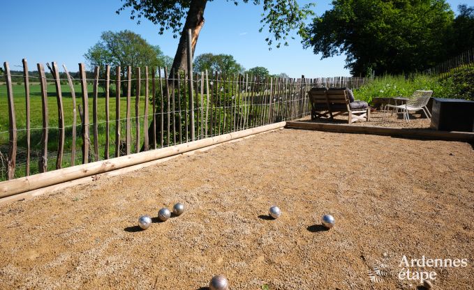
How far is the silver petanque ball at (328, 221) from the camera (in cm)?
260.9
